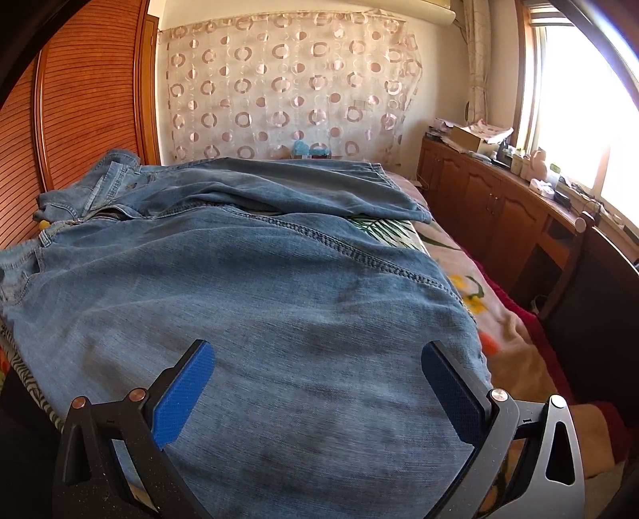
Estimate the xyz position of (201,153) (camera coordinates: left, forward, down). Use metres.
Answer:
(0.945, 1.783, -0.991)

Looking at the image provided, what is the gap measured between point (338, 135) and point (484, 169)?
1.13 m

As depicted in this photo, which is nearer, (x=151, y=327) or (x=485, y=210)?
(x=151, y=327)

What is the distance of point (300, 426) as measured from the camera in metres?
0.11

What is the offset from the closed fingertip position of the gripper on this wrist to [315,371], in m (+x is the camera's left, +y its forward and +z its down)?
(0.002, 0.011, 0.020)

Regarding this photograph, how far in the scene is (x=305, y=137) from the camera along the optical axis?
1804mm

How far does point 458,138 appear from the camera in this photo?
4.612 ft

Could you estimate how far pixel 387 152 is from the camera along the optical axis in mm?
1854

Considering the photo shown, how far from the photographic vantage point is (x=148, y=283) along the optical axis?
18.1cm

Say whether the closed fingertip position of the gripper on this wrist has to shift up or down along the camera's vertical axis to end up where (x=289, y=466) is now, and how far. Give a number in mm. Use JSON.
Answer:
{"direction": "down", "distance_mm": 56}

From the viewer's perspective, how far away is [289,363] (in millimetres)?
143

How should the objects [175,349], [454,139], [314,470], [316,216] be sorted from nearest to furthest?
[314,470] < [175,349] < [316,216] < [454,139]

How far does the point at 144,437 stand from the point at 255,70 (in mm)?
2131

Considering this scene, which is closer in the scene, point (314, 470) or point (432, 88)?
point (314, 470)

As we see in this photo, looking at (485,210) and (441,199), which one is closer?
(485,210)

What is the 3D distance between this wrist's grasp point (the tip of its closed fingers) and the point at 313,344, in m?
0.03

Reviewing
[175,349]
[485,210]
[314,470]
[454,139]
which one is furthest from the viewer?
[454,139]

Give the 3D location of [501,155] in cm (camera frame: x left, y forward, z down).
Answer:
(-120.6, 120.4, -77.0)

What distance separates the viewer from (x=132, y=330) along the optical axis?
0.14 m

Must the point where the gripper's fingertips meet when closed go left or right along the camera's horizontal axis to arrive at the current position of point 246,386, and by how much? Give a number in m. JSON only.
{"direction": "left", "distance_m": 0.040}

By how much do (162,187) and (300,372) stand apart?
12.57 inches

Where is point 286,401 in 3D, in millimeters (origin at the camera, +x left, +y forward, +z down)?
(16, 125, 69)

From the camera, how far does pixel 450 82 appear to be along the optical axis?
4.783ft

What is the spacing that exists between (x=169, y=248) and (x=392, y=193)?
0.30 metres

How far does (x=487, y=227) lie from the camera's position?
1.18 m

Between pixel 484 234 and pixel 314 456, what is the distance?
4.926 feet

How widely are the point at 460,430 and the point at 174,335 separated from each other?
6.53 inches
